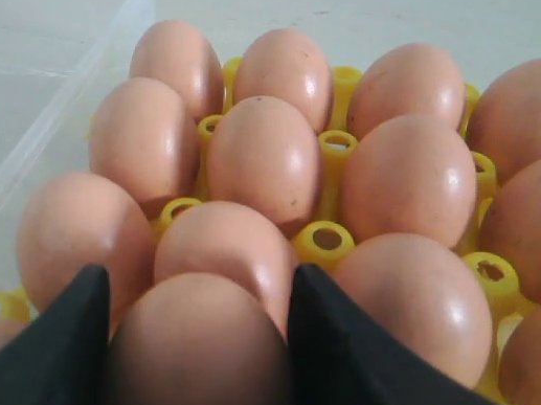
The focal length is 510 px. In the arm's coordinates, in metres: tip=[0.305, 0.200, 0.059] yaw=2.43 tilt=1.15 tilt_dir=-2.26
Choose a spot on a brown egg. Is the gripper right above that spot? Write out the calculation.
Brown egg: at (197, 364)
Where the gripper would land: (202, 300)
Error right in the picture ≈ 0.000 m
Error up in the picture ≈ -0.023 m
Picture right, in the arm's axes = (cos(yaw), sin(yaw)) = (cos(2.43), sin(2.43)) = (-0.757, 0.653)
Picture up, in the arm's axes = (-sin(yaw), cos(yaw)) = (-0.653, -0.757)
Move = error right * picture right + error up * picture up = 0.000 * (-0.757, 0.653) + (-0.023) * (-0.653, -0.757) = (0.015, 0.017) m
Goal = tip + move = (0.305, 0.200) + (0.015, 0.017) = (0.320, 0.217) m
Length of the move = sqrt(0.015^2 + 0.017^2) = 0.023 m
Lined up (within 0.02 m)? 0.023 >= 0.02, so no
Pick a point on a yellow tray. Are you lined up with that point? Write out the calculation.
Yellow tray: at (328, 241)
Where the gripper would land: (202, 300)
Error right in the picture ≈ 0.041 m
Error up in the picture ≈ 0.042 m
Picture right, in the arm's axes = (cos(yaw), sin(yaw)) = (cos(2.43), sin(2.43)) = (-0.757, 0.653)
Picture up, in the arm's axes = (-sin(yaw), cos(yaw)) = (-0.653, -0.757)
Move = error right * picture right + error up * picture up = 0.041 * (-0.757, 0.653) + 0.042 * (-0.653, -0.757) = (-0.058, -0.005) m
Goal = tip + move = (0.305, 0.200) + (-0.058, -0.005) = (0.247, 0.195) m
Length of the move = sqrt((-0.058)^2 + (-0.005)^2) = 0.058 m
Lined up (within 0.02 m)? 0.058 >= 0.02, so no
